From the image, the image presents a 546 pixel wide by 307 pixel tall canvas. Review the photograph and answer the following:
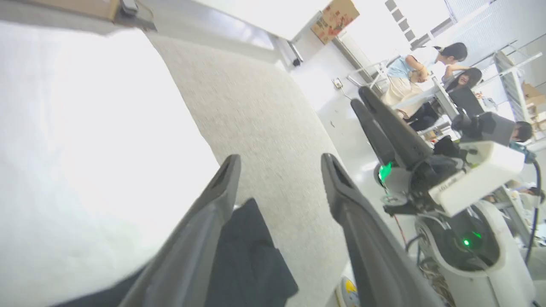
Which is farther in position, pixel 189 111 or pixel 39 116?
pixel 189 111

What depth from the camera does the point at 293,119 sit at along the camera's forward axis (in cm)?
48.3

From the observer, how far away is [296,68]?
1.656m

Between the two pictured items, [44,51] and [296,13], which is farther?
[296,13]

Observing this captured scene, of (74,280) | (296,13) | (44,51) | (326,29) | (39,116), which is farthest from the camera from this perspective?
(326,29)

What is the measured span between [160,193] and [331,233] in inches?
12.34

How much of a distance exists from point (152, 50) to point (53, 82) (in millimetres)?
135

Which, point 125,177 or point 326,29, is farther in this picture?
point 326,29

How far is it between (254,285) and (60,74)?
306mm

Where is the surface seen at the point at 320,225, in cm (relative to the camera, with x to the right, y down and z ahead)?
(8.9, 14.6, 38.0)

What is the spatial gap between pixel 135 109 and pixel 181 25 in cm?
88.5

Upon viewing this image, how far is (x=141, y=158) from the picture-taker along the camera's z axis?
0.215 meters

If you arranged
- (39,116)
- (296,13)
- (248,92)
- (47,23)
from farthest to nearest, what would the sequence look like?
(296,13)
(47,23)
(248,92)
(39,116)

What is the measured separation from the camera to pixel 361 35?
285.4 cm

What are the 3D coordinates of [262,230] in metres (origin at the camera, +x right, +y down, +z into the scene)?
(-0.012, 0.114, 0.281)

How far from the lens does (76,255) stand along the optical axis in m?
0.150

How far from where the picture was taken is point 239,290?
22.5 centimetres

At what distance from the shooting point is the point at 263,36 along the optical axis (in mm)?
1476

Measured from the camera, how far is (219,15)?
1.190 m

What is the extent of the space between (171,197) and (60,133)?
0.111 metres

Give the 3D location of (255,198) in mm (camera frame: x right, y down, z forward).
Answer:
(-23, 75, 299)

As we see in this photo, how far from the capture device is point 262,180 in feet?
1.063

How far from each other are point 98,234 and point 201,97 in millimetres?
216
